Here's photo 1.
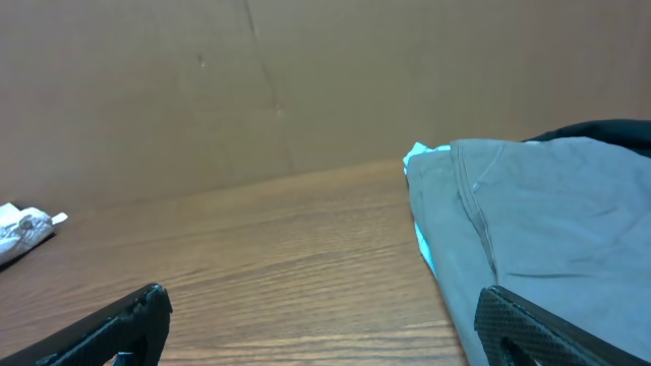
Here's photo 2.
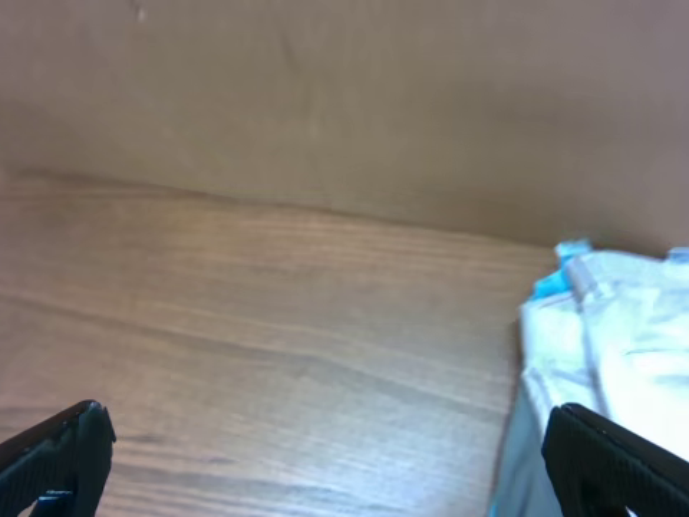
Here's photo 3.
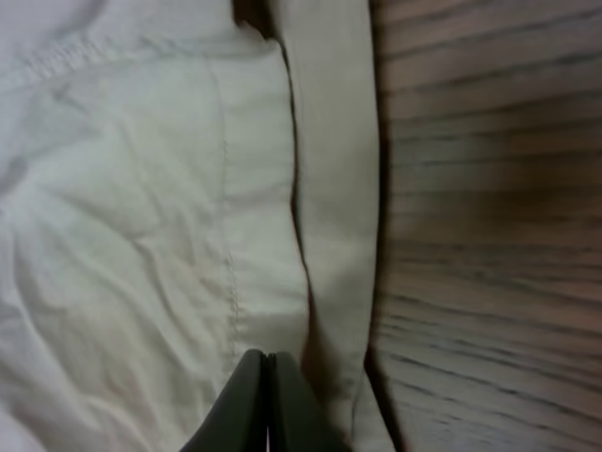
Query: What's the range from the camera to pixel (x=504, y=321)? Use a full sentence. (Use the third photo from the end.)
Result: From the lens, pixel (x=504, y=321) is about 82 millimeters away.
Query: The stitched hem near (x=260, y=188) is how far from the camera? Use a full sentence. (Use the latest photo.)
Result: Seen from the camera, the stitched hem near (x=260, y=188) lies at a depth of 149 millimeters.
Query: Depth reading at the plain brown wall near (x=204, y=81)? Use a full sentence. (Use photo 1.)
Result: The camera sees the plain brown wall near (x=204, y=81) at a depth of 565 millimeters.
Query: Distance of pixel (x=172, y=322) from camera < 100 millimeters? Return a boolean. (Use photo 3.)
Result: False
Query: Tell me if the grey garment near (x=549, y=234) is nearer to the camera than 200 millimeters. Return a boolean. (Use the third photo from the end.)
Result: False
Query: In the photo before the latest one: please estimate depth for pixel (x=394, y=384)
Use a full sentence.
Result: From where the picture was taken, pixel (x=394, y=384) is about 402 millimeters away.
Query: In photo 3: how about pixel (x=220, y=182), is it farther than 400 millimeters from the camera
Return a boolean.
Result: False
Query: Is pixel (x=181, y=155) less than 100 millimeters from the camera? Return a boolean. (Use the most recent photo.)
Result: False
